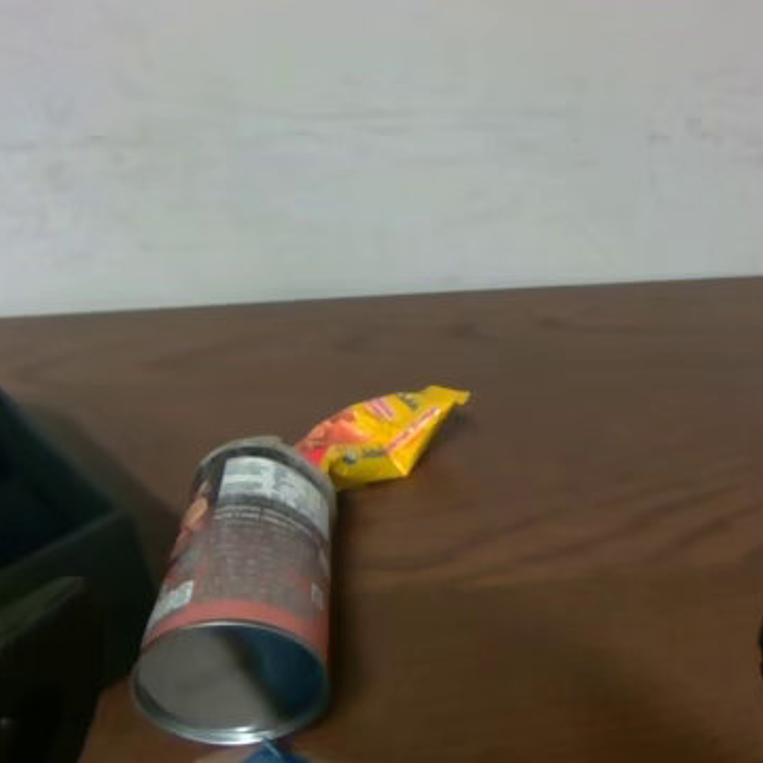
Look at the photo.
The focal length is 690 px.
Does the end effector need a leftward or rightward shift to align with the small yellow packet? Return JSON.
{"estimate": "left"}
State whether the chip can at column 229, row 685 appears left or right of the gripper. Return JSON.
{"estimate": "left"}
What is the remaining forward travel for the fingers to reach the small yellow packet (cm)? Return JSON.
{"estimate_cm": 25.5}
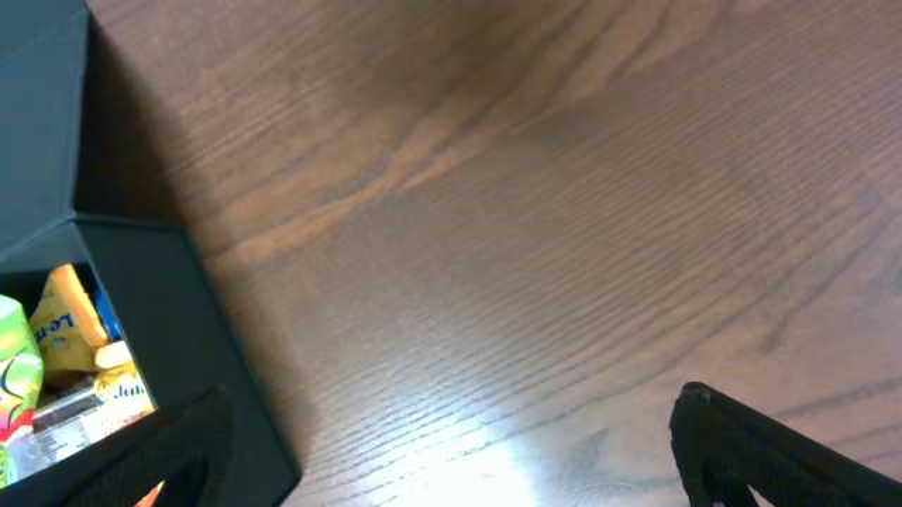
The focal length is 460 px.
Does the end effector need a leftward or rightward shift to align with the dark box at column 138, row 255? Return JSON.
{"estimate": "left"}
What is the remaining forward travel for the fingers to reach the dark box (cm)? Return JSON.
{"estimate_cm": 15.2}
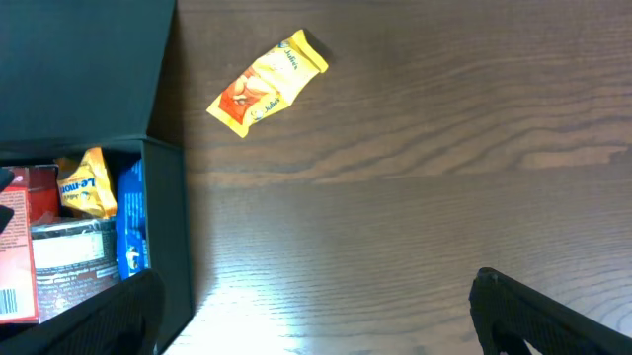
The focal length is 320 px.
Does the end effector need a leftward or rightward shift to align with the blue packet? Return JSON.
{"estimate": "left"}
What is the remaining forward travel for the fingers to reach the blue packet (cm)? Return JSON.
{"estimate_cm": 16.1}
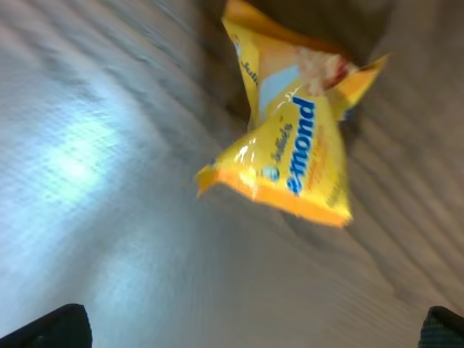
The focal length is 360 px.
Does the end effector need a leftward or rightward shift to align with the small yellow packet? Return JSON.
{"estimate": "right"}
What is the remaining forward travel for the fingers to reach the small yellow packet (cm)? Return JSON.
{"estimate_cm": 5.0}
